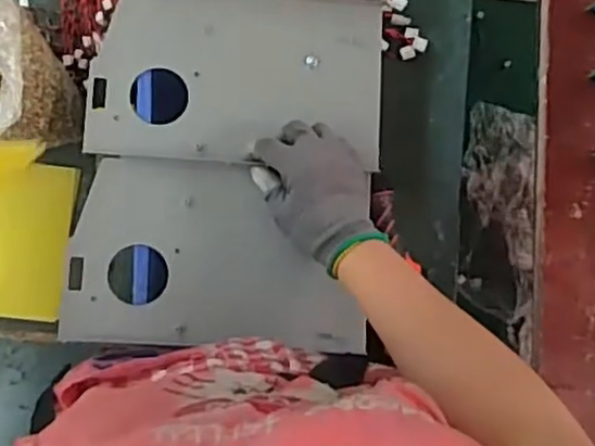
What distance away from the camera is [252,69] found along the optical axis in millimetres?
685

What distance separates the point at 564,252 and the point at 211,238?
350mm

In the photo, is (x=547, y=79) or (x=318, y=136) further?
(x=547, y=79)

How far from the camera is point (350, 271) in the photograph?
610 mm

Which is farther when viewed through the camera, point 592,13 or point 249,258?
point 592,13

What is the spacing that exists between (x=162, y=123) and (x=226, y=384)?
0.965ft

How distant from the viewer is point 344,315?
2.200 ft

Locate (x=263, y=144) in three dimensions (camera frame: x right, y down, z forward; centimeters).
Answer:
(-3.0, -6.9, 64.5)

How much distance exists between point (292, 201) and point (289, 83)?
125mm

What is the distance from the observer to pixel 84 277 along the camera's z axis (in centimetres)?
64.9

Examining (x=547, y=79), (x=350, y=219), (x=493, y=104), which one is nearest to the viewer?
(x=350, y=219)

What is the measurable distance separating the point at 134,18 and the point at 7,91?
0.448ft

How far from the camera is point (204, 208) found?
0.662 meters

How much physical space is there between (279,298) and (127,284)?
0.137m

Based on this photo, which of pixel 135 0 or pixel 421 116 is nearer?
pixel 135 0

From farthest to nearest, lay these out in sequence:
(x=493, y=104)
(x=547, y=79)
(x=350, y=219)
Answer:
(x=493, y=104), (x=547, y=79), (x=350, y=219)

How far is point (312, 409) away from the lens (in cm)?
36.0

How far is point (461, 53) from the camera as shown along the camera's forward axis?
0.796 m

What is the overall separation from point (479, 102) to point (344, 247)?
67.3cm

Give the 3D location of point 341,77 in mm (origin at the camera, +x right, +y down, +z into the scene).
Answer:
(42, -140, 699)

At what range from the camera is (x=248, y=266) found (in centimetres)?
65.9

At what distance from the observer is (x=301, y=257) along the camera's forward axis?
662 millimetres

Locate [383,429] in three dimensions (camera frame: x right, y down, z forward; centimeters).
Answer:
(3.9, 9.4, 34.2)
